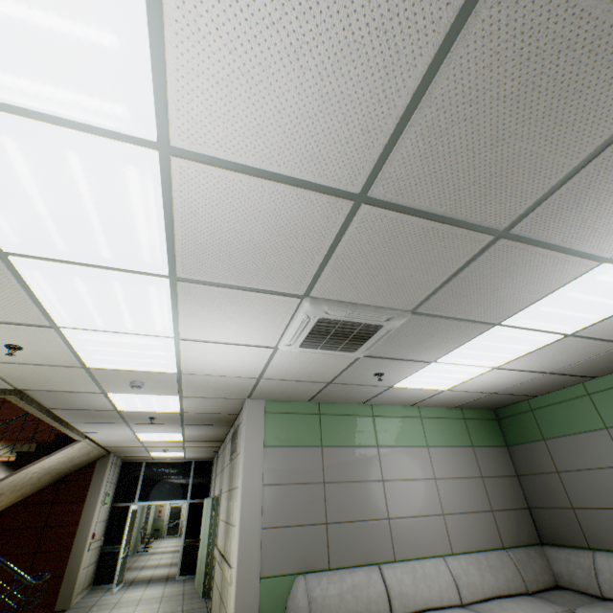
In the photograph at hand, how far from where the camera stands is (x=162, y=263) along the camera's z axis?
6.77 feet

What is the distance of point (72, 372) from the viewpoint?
11.8ft

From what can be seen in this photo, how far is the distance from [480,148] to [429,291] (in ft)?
3.98

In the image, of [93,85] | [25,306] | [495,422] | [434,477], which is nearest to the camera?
[93,85]

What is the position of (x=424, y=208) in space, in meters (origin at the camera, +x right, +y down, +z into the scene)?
(0.68, -0.56, 1.76)

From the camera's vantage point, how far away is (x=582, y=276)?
241cm

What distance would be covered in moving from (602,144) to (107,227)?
2628 millimetres

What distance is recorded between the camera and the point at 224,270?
2.15 meters

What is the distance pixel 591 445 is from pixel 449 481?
7.09 ft

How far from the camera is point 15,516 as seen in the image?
7.58m

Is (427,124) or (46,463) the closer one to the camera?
(427,124)

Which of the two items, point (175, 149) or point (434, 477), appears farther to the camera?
point (434, 477)

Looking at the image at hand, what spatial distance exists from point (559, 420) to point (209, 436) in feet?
23.2

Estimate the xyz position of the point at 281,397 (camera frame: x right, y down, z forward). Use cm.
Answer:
(-41, 146, 489)

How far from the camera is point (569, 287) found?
2529 mm

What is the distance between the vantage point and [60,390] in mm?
4133

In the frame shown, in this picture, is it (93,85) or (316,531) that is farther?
(316,531)

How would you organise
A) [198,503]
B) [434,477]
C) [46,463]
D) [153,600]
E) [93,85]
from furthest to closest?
1. [198,503]
2. [153,600]
3. [46,463]
4. [434,477]
5. [93,85]

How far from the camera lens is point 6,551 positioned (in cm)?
724

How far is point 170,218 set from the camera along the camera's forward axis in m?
1.76

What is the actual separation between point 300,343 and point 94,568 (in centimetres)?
1094

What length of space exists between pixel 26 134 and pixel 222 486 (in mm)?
7469

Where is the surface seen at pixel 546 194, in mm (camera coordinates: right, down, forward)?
(1355, -630, 1731)
